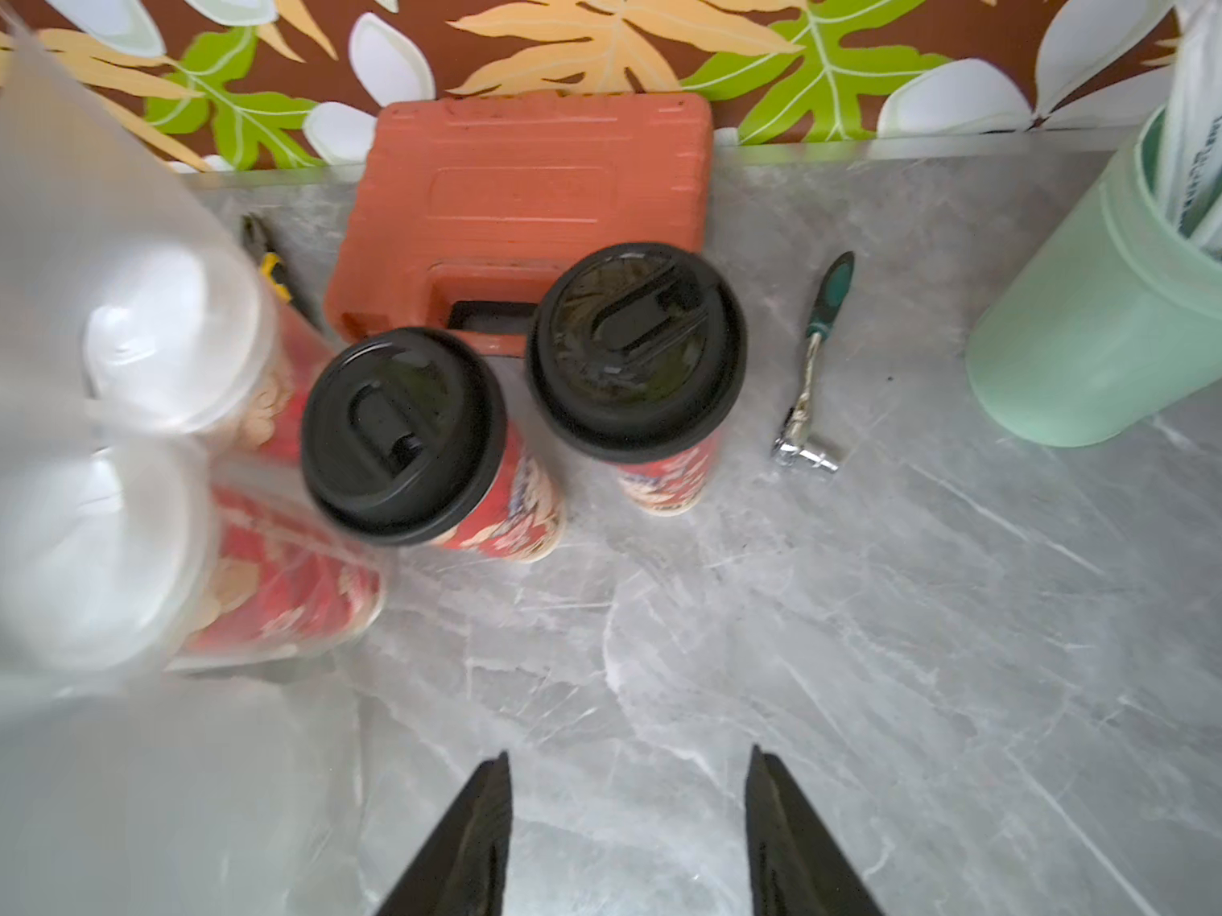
0.4m: is the orange case wider than that?
No.
What's the as-the-crow-flies distance from the green straw cup near column 1124, row 319 to the orange case near column 501, row 186, in meters? No need to be exact. Answer in a sentence.
Taking depth into account, the green straw cup near column 1124, row 319 and the orange case near column 501, row 186 are 0.37m apart.
How long is the orange case physically, in meters? No need to be exact. Answer in a sentence.
The length of the orange case is about 0.26m.
